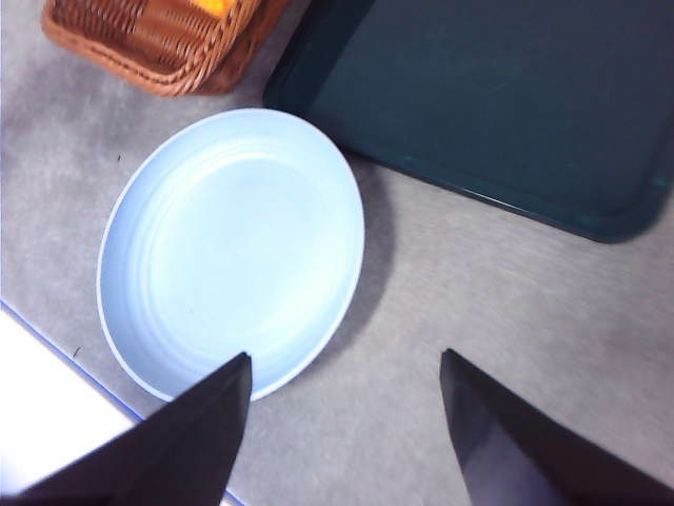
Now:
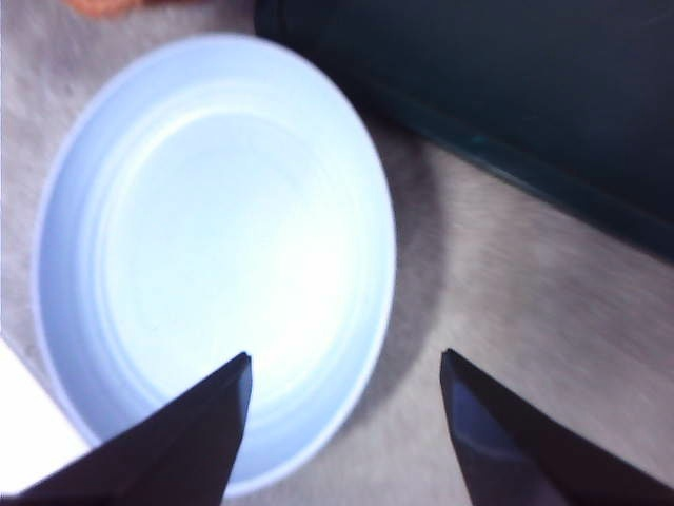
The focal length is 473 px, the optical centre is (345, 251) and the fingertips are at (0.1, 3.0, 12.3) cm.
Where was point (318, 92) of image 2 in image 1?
[313, 140]
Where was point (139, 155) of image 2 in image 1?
[178, 194]
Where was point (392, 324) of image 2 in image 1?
[364, 277]
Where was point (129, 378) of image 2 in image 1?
[169, 350]
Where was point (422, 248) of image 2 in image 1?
[380, 227]
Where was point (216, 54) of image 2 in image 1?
[242, 121]
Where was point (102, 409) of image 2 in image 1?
[151, 370]
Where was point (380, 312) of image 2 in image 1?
[353, 274]
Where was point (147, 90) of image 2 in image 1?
[189, 147]
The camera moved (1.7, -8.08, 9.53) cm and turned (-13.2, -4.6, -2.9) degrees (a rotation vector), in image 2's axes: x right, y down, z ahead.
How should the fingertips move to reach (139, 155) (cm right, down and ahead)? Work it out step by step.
Same point in image 1: (178, 194)
Lens distortion: small
Without the rotation = (178, 194) rotated by (13.2, 4.6, 2.9) degrees = (217, 73)
Parallax in y = 73 - 155 = -82 px
Pixels from centre = 73 - 251 = -178 px
Depth = (focal length · move down - pixels from centre · move ahead) / parallax = (473 · (-8.08) - (-178) · 9.53) / (-82) = (-3821.84 - (-1696.34)) / (-82) = -2125.5 / (-82) = 25.9 cm
Right of the camera = (x - centre x) · depth / focal length = (139 - 345) · 25.9 / 473 = -11.3 cm
Down from the camera = (y - centre y) · depth / focal length = (155 - 251) · 25.9 / 473 = -5.3 cm
From the fingertips = (right, down, depth) - fingertips = (-11.3, -5.3, 25.9) - (0.1, 3.0, 12.3) = (-11.4, -8.3, 13.6) cm
Between the fingers? no
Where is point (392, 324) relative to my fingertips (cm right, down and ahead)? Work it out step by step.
Same point in image 1: (364, 277)
Lens distortion: small
Without the rotation = (364, 277) rotated by (13.2, 4.6, 2.9) degrees = (404, 169)
Parallax in y = 169 - 324 = -155 px
Pixels from centre = 169 - 251 = -82 px
Depth = (focal length · move down - pixels from centre · move ahead) / parallax = (473 · (-8.08) - (-82) · 9.53) / (-155) = (-3821.84 - (-781.46)) / (-155) = -3040.38 / (-155) = 19.6 cm
Right of the camera = (x - centre x) · depth / focal length = (392 - 345) · 19.6 / 473 = 1.9 cm
Down from the camera = (y - centre y) · depth / focal length = (324 - 251) · 19.6 / 473 = 3.0 cm
From the fingertips = (right, down, depth) - fingertips = (1.9, 3.0, 19.6) - (0.1, 3.0, 12.3) = (1.8, 0.0, 7.3) cm
Between the fingers? no
